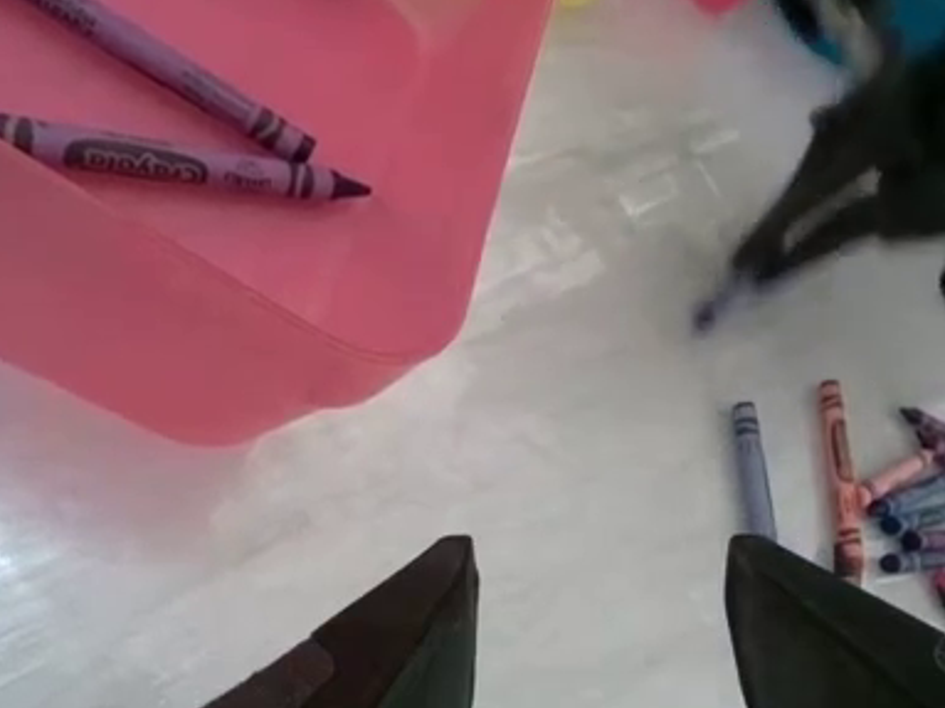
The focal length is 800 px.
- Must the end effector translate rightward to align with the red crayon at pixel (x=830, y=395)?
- yes
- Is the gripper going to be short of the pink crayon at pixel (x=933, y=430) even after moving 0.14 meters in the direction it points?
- yes
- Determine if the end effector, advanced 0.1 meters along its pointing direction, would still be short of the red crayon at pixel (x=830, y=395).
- yes
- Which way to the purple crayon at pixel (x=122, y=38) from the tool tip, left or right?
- left
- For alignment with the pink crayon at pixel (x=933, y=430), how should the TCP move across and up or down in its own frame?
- right by 0.185 meters, down by 0.074 meters
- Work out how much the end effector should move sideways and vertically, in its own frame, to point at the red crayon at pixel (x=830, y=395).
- right by 0.118 meters, down by 0.046 meters
